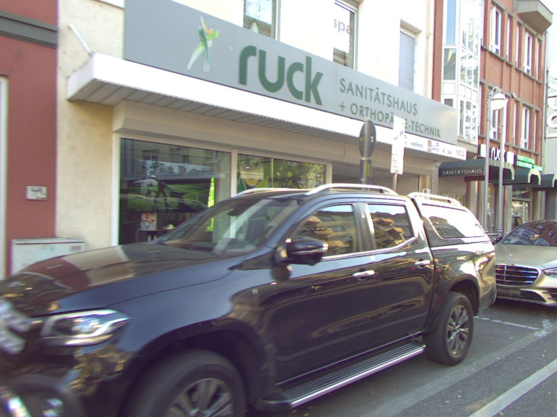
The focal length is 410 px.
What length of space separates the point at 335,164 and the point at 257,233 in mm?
6699

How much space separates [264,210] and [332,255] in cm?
67

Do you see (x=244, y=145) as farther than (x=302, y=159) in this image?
No

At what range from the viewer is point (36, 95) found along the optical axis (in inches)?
215

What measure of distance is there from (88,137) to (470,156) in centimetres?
1124

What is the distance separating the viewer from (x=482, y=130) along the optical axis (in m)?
13.8

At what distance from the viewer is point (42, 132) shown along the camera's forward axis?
18.1 ft

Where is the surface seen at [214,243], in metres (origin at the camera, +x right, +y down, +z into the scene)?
(-0.50, 0.27, 3.18)

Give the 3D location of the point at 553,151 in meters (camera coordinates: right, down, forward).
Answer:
(12.10, -2.42, 18.12)

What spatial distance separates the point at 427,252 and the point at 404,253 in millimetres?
457

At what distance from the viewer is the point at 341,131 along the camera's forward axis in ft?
24.8

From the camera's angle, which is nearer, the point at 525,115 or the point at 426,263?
the point at 426,263

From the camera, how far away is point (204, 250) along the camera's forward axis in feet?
10.00

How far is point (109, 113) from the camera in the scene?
240 inches

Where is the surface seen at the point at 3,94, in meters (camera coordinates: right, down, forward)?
(-3.52, -1.40, 5.30)

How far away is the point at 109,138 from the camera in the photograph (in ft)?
19.9

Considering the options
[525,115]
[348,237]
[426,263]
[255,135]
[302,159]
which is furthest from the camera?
[525,115]

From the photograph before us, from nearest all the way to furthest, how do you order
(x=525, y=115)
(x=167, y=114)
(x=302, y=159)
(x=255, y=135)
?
(x=167, y=114) < (x=255, y=135) < (x=302, y=159) < (x=525, y=115)

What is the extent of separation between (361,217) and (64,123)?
14.6ft

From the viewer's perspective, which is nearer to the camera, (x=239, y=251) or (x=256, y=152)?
(x=239, y=251)

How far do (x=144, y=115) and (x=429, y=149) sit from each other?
6426 millimetres

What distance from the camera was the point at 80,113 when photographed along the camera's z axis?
5828 millimetres

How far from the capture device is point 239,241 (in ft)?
10.4
